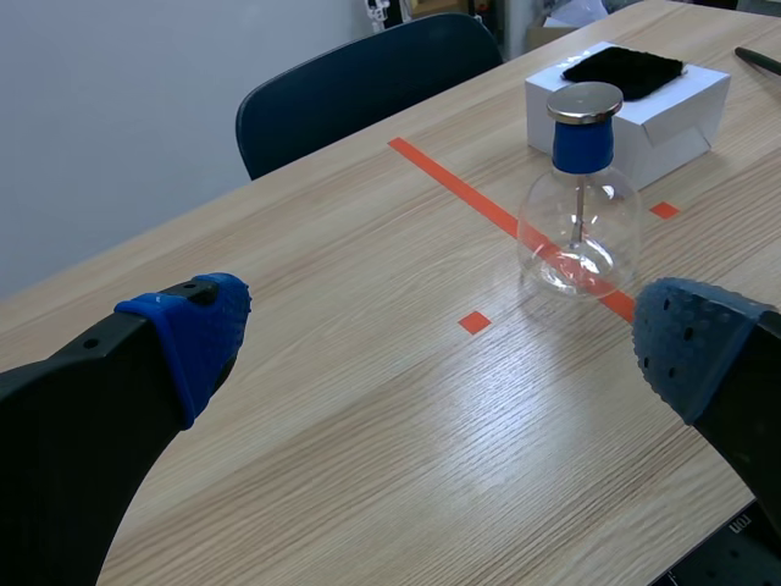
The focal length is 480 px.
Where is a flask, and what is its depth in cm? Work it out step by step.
Pixel: (579, 219)
Edge pixels: (580, 83), (580, 298)
Size in the image = 298 - 83 = 215 px
Actual size ≈ 15.8 cm
Depth = focal length * actual size / size in the image = 480 * 15.8 / 215 = 35.3 cm
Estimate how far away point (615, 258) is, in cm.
35.7
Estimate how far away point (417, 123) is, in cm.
65.3
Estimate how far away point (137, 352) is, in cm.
8.2
